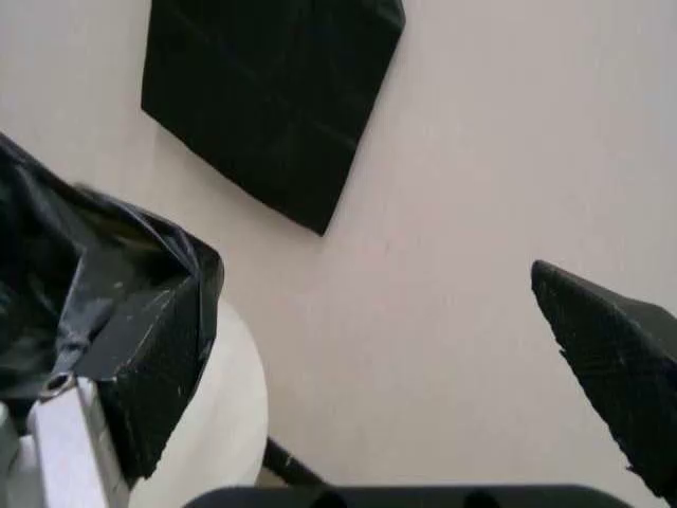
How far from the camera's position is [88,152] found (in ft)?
1.92

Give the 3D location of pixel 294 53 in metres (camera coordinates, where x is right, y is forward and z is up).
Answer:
(-0.047, 0.421, 0.187)

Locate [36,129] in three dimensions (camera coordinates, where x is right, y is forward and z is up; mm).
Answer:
(-520, 600, 167)

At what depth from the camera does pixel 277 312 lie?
1.924 ft

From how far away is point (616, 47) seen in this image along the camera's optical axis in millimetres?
364

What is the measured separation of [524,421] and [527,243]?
0.22 metres

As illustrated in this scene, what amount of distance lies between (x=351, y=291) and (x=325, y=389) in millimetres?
159

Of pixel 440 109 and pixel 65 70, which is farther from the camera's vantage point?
pixel 65 70

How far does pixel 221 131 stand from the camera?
472 mm

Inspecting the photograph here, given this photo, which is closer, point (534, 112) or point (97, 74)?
point (534, 112)

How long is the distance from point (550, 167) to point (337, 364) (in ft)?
1.24

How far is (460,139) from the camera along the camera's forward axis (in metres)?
0.43

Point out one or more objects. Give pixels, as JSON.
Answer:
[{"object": "bag", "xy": [74, 286]}]

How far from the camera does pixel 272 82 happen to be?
17.19 inches

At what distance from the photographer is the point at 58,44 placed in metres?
0.54

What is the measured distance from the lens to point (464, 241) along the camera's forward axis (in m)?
0.47

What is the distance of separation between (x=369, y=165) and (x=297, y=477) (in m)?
0.48
